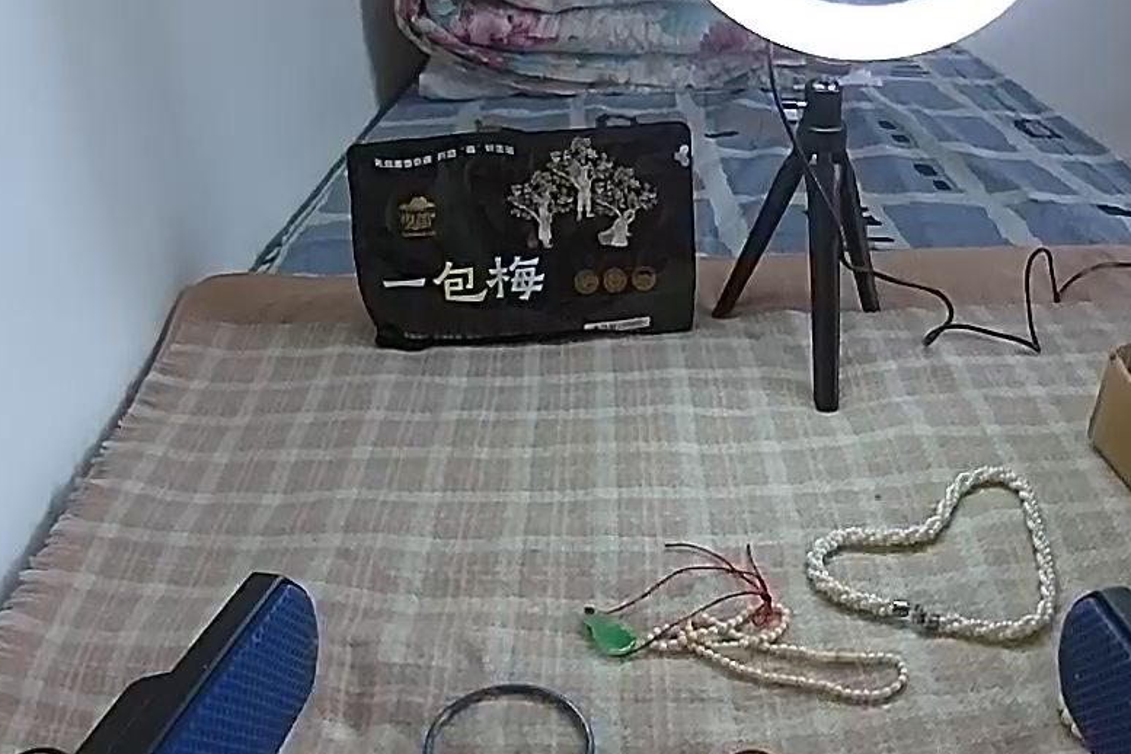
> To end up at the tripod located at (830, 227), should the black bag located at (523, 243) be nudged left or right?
Right
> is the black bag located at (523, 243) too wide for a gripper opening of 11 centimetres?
Yes
